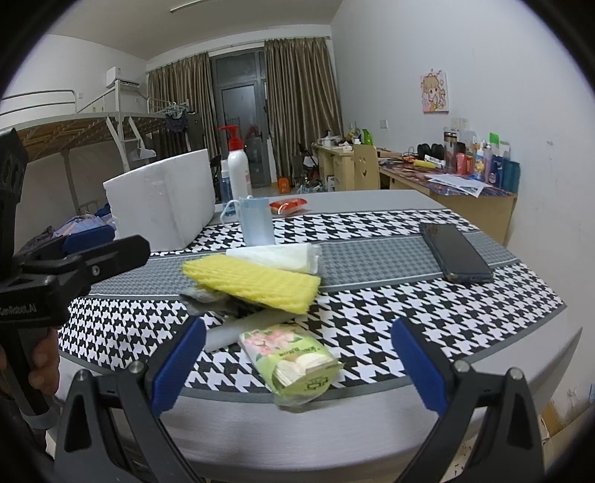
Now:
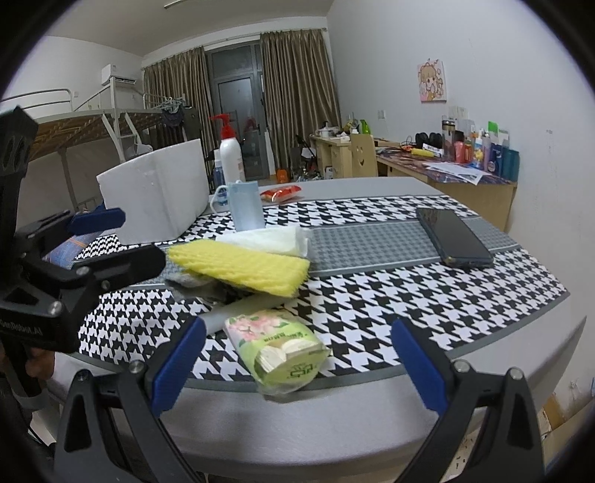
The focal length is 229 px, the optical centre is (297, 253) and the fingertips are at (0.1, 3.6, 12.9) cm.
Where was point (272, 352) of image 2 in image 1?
[288, 365]
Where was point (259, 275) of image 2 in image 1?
[274, 293]
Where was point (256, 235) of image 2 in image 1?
[268, 251]
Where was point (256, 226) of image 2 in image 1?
[267, 241]
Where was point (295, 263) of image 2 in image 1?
[308, 281]
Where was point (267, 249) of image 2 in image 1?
[279, 266]
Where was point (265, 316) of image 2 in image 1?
[278, 331]
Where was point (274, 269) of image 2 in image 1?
[288, 287]
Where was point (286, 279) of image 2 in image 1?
[301, 297]
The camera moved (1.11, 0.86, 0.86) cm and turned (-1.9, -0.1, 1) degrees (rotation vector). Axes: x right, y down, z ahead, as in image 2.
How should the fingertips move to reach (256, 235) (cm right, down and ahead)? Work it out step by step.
In image 1: (268, 251)
Lens distortion: small
Without the rotation = (268, 251) rotated by (1.9, 0.1, -1) degrees = (268, 244)
Disparity in x = 268 - 256 = 12 px
Pixels from centre = 268 - 297 = -29 px
Depth = (focal length * move right - pixels from centre * move ahead) / disparity = (229 * 1.11 - (-29) * 0.86) / 12 = (254.19 - (-24.94)) / 12 = 279.13 / 12 = 23.3 cm
Right of the camera = (x - centre x) * depth / focal length = (256 - 297) * 23.3 / 229 = -4.2 cm
Down from the camera = (y - centre y) * depth / focal length = (235 - 253) * 23.3 / 229 = -1.8 cm
Offset = (right, down, depth) - fingertips = (-4.2, -1.8, 23.3) - (0.1, 3.6, 12.9) = (-4.3, -5.4, 10.4) cm
Would closing now pinch that exact spot? no
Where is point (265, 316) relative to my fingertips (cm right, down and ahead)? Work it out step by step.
In image 1: (278, 331)
Lens distortion: small
Without the rotation = (278, 331) rotated by (1.9, 0.1, -1) degrees = (280, 323)
Disparity in x = 280 - 265 = 15 px
Pixels from centre = 280 - 297 = -17 px
Depth = (focal length * move right - pixels from centre * move ahead) / disparity = (229 * 1.11 - (-17) * 0.86) / 15 = (254.19 - (-14.62)) / 15 = 268.81 / 15 = 17.9 cm
Right of the camera ≈ -2.6 cm
Down from the camera ≈ 5.1 cm
Offset = (right, down, depth) - fingertips = (-2.6, 5.1, 17.9) - (0.1, 3.6, 12.9) = (-2.7, 1.5, 5.0) cm
Would closing now pinch that exact spot? no
